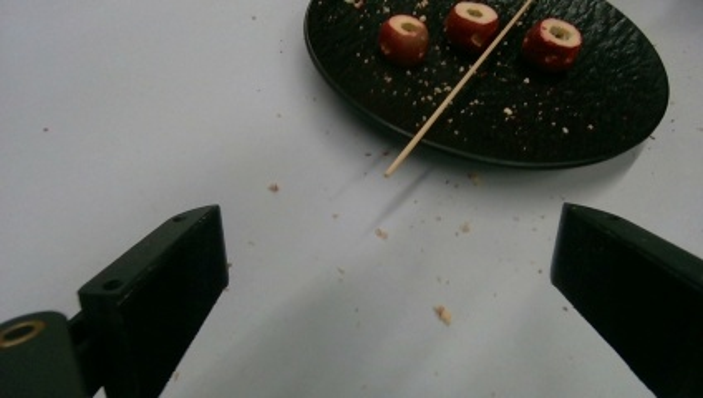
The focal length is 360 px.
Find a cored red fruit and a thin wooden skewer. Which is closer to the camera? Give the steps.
Cored red fruit: pixel (403, 37), depth ≈ 19.7 cm
Thin wooden skewer: pixel (412, 145), depth ≈ 15.3 cm
Comparison: 15.3 < 19.7
Closer: thin wooden skewer
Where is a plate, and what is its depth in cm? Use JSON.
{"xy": [528, 118], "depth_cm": 19.0}
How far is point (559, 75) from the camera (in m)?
0.214
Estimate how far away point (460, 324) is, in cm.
14.0
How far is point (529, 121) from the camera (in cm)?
18.7
